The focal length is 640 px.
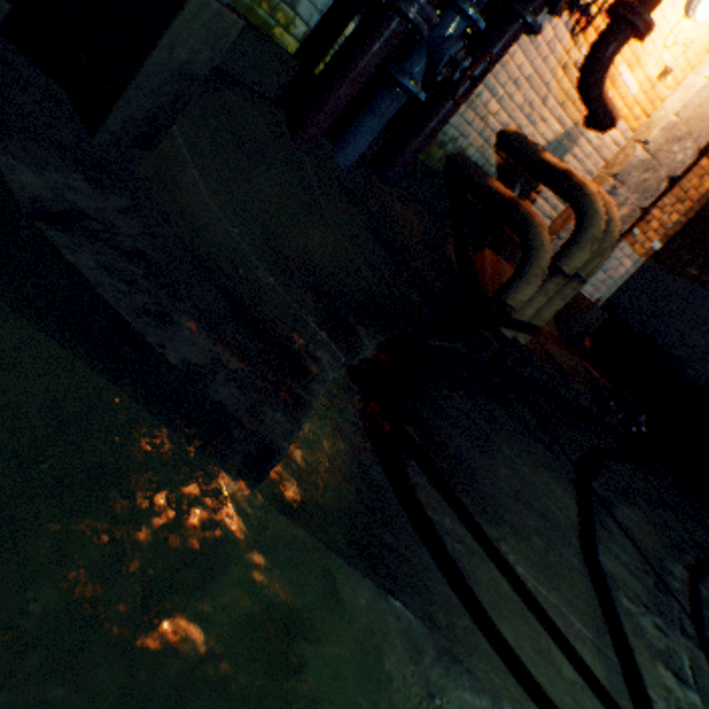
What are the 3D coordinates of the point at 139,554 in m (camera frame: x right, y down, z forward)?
(-0.38, 0.34, 1.16)

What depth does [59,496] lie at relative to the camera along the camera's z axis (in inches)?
44.1

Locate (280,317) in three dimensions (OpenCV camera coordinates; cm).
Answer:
(-23, -12, 197)

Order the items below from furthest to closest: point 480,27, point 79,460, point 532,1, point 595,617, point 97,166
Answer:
1. point 532,1
2. point 480,27
3. point 595,617
4. point 97,166
5. point 79,460

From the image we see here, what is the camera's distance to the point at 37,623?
3.14ft

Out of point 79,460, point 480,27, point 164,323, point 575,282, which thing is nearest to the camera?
point 79,460

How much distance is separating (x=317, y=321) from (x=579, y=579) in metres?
1.33

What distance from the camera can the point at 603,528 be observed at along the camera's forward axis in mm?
3210

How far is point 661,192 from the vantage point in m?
6.64

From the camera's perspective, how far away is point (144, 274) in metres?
1.47

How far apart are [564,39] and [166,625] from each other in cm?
515

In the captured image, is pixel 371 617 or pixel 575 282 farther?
pixel 575 282

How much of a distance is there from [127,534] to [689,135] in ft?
21.5

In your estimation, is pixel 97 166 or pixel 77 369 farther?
pixel 97 166

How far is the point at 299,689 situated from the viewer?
1.21m

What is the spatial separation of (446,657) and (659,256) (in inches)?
540

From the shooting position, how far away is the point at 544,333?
635cm

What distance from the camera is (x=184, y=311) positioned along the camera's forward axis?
1521 millimetres

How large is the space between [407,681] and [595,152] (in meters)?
5.74

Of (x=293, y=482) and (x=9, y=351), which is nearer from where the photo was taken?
(x=9, y=351)

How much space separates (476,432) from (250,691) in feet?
6.48

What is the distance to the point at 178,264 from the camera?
5.39ft

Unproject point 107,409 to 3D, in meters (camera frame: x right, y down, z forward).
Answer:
(-0.50, 0.11, 1.31)
